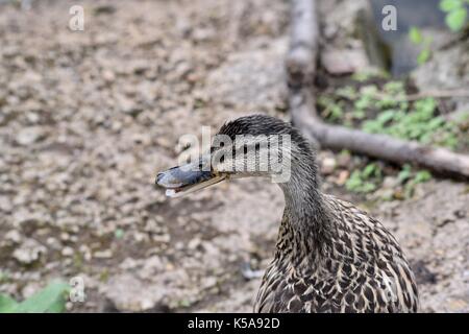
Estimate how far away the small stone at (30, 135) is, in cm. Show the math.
Edges: (16, 142), (41, 127)
Physical span ~ 24.5 cm
Span in pixels = sqrt((41 - 16)**2 + (142 - 127)**2) = 29 px
Focal length ~ 660 px
Distance = focal length * physical span / span in pixels = 660 * 24.5 / 29 = 557.6 cm
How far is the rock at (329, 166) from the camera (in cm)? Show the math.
Edges: (327, 156), (327, 174)
Physical span ~ 14.1 cm
Span in pixels = 174 - 156 = 18 px
Distance = focal length * physical span / span in pixels = 660 * 14.1 / 18 = 517.0 cm
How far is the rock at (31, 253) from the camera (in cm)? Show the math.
Edges: (38, 242), (18, 261)
Physical span ~ 19.5 cm
Span in pixels = sqrt((38 - 18)**2 + (261 - 242)**2) = 28 px
Distance = focal length * physical span / span in pixels = 660 * 19.5 / 28 = 459.6 cm
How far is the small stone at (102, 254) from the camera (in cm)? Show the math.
Edges: (93, 255), (112, 253)
Physical span ~ 13.7 cm
Span in pixels = sqrt((112 - 93)**2 + (255 - 253)**2) = 19 px
Distance = focal length * physical span / span in pixels = 660 * 13.7 / 19 = 475.9 cm
